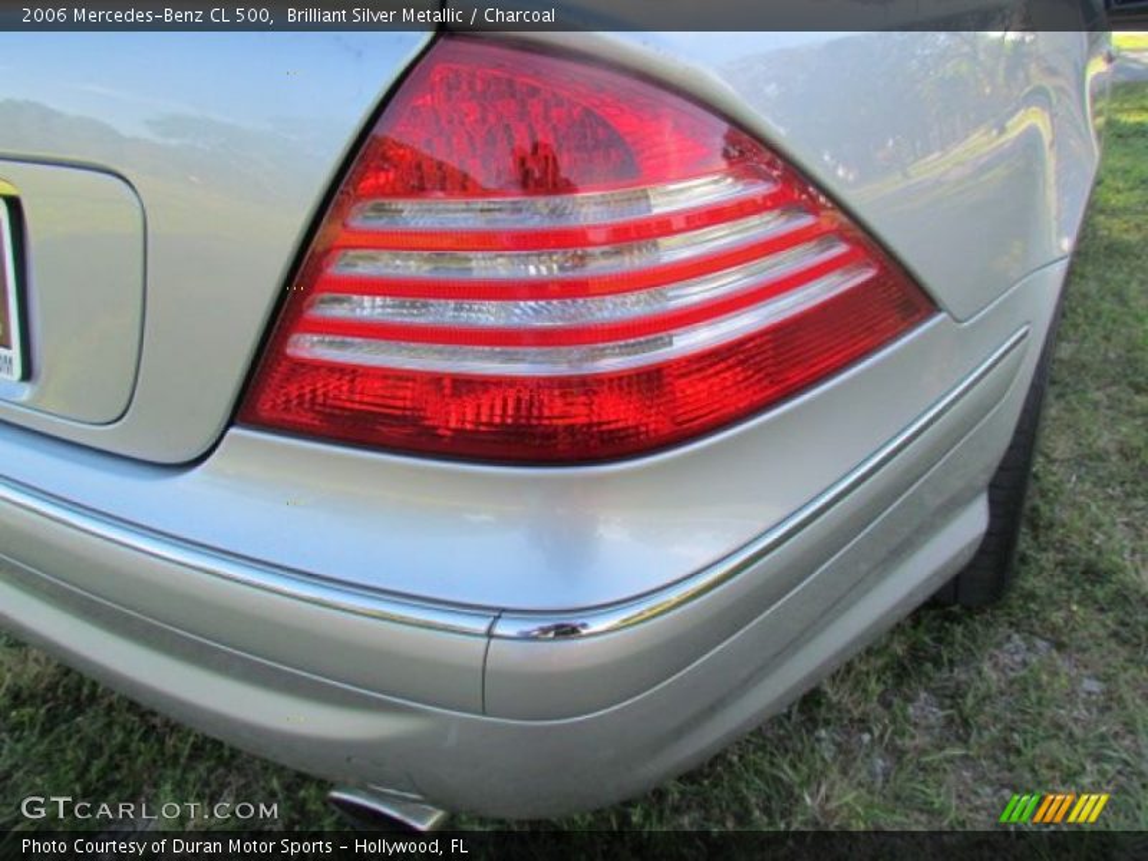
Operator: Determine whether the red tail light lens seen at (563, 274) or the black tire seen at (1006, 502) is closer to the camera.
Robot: the red tail light lens
